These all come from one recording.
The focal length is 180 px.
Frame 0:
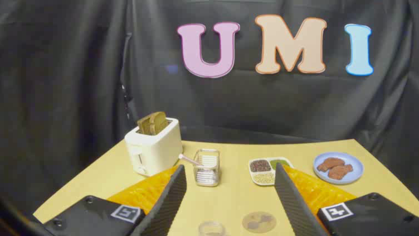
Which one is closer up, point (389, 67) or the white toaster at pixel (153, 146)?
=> The white toaster at pixel (153, 146).
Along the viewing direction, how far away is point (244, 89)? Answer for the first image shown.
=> 32.0in.
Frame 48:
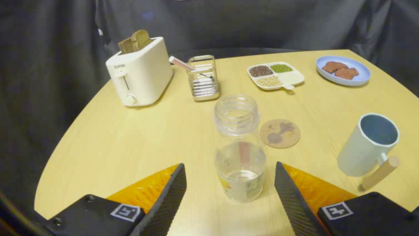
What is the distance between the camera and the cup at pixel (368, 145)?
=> 7.0in.
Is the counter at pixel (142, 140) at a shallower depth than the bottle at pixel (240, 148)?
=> No.
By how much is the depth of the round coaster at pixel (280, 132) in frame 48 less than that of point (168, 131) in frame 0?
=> 8.3in.
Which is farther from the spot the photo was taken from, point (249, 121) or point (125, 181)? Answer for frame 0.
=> Point (249, 121).
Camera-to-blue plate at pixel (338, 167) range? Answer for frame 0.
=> 19.3in.
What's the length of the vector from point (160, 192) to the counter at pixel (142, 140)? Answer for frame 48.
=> 11.8in.
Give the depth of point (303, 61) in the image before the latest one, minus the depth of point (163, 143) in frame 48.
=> 13.4in.
